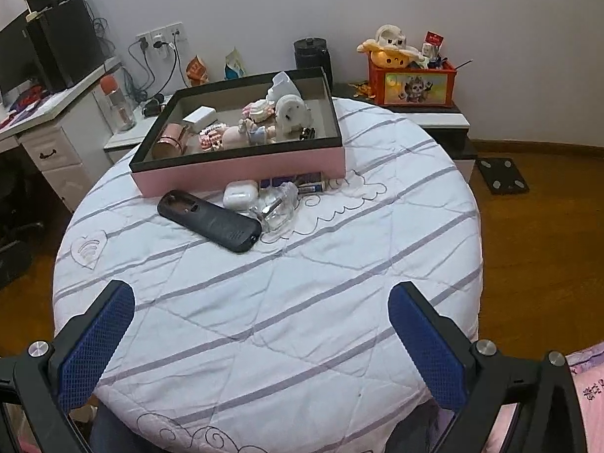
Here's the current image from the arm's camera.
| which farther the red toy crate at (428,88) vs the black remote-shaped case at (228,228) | the red toy crate |
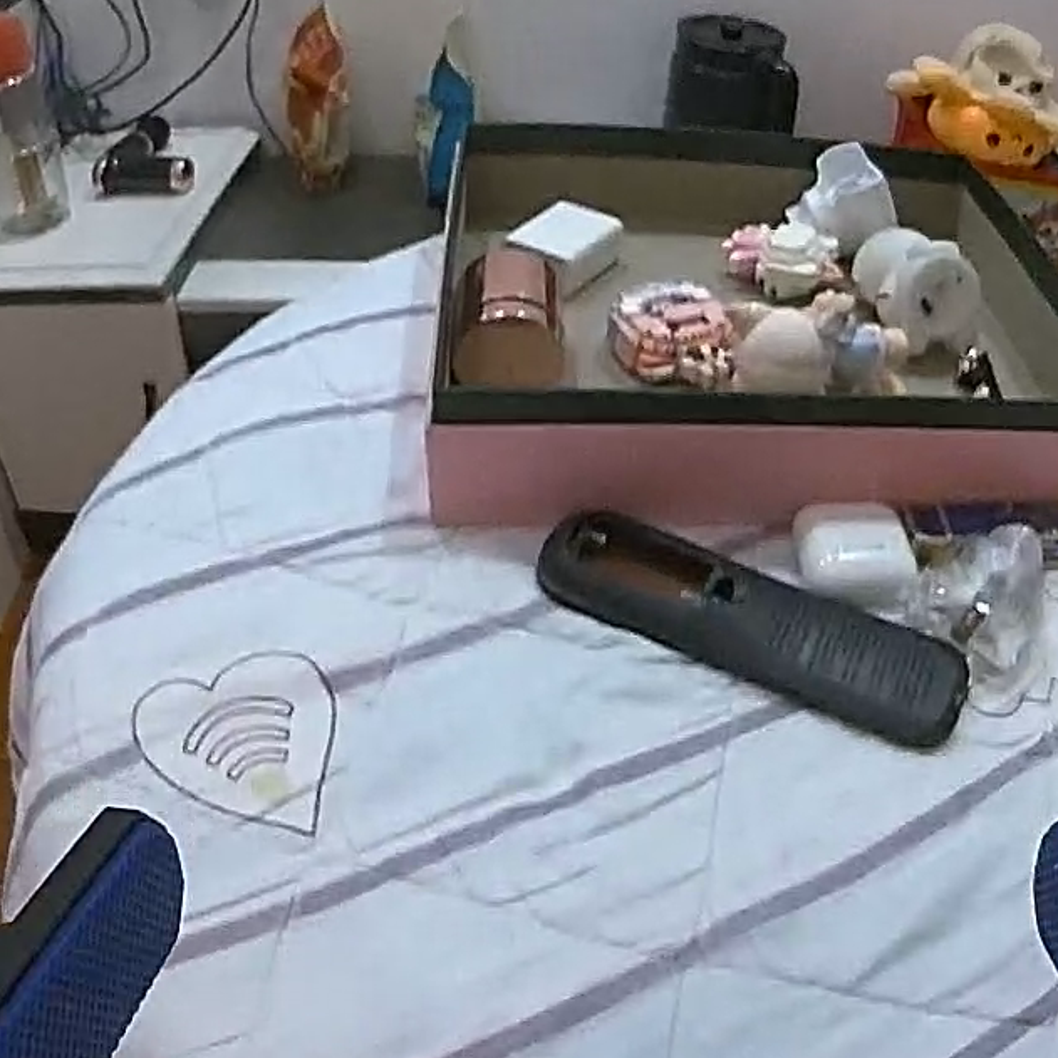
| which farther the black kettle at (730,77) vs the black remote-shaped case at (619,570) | the black kettle |
